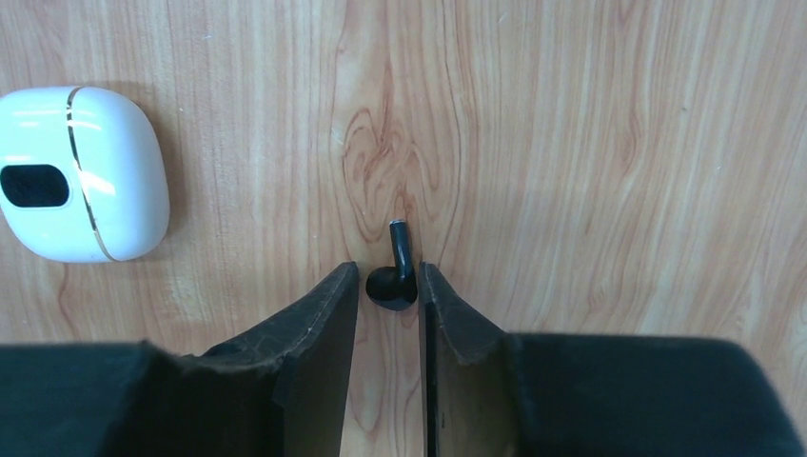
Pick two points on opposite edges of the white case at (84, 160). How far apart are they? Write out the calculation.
True size: about 5.2 cm
Endpoints: (84, 87), (84, 261)
Size in the image = 261 - 87 = 174 px
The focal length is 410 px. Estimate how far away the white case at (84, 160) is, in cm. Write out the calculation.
Depth = focal length * true size / size in the image = 410 * 5.2 / 174 = 12.3 cm
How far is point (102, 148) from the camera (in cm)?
11.5
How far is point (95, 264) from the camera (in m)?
0.147
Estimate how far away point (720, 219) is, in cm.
15.3
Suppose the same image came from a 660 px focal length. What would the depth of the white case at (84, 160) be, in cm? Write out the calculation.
Depth = focal length * true size / size in the image = 660 * 5.2 / 174 = 19.7 cm
